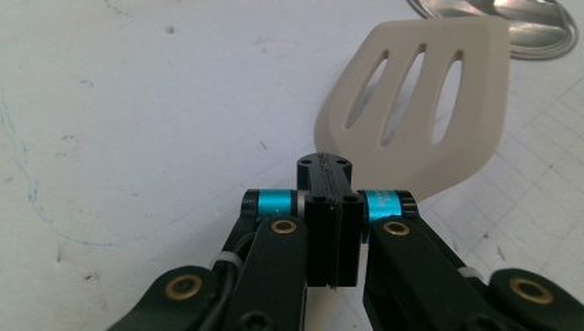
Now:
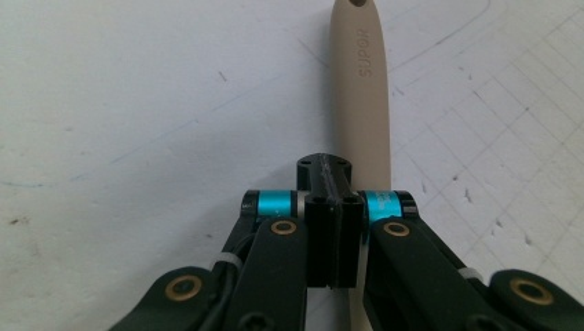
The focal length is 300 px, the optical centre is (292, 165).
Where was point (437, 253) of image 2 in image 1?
on the gripper
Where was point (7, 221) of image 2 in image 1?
[82, 277]
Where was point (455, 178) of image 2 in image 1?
[485, 236]
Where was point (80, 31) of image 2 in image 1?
[147, 111]
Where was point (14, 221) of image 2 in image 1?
[88, 277]
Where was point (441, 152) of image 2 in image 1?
[469, 210]
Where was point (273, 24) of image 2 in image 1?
[305, 98]
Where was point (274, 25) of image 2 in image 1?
[307, 99]
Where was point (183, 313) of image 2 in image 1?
on the gripper
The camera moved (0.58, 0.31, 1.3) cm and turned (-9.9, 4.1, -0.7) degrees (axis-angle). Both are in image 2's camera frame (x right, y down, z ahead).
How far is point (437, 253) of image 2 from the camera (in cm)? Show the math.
In image 1: it moves with the camera, so can't triangulate
Depth by eye ≈ 6.0 cm
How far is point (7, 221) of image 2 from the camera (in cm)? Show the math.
In image 1: (82, 277)
Lens distortion: small
Corrected for the turn = (82, 277) rotated by (9.9, -4.1, 0.7) degrees = (59, 223)
Shift in x = 59 - 7 = 52 px
Pixels from centre = 59 - 292 = -233 px
Depth = (focal length × move right - pixels from centre × move ahead) / shift = (300 × 0.58 - (-233) × 1.3) / 52 = (174 - (-302.9)) / 52 = 476.9 / 52 = 9.2 cm
